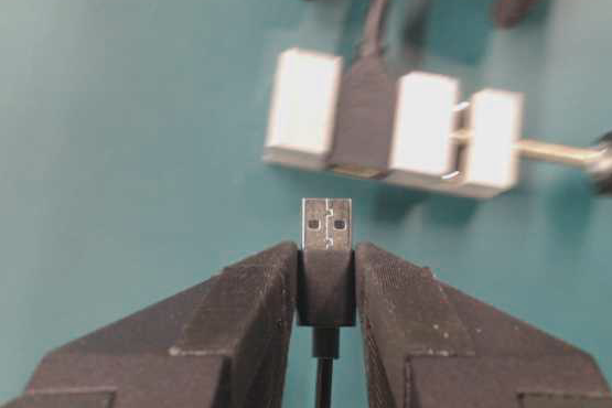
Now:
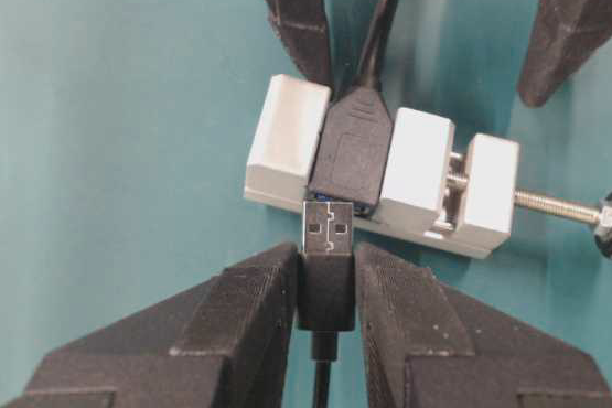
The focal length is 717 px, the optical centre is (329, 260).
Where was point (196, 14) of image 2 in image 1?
out of view
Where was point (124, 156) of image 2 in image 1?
[154, 63]
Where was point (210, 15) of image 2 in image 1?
out of view
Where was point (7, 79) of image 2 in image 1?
out of view
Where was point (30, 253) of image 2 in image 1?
[56, 144]
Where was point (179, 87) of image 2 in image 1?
[212, 6]
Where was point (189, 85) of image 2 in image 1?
[222, 5]
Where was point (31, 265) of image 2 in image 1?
[56, 156]
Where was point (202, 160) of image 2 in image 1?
[228, 76]
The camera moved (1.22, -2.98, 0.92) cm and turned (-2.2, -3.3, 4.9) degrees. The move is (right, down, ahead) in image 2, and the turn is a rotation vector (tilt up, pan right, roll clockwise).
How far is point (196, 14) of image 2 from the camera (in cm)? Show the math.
In image 1: out of view, so can't triangulate
Depth by eye ≈ 18.9 cm
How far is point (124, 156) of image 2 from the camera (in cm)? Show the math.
In image 1: (154, 63)
Lens distortion: small
Corrected for the turn = (154, 63) rotated by (2.2, 3.3, -4.9) degrees = (178, 50)
Parallax in y = 50 - 156 = -106 px
Pixels from centre = 50 - 260 = -210 px
Depth = (focal length × move down - pixels from centre × move ahead) / parallax = (717 × (-2.98) - (-210) × 0.92) / (-106) = (-2136.66 - (-193.2)) / (-106) = -1943.46 / (-106) = 18.3 cm
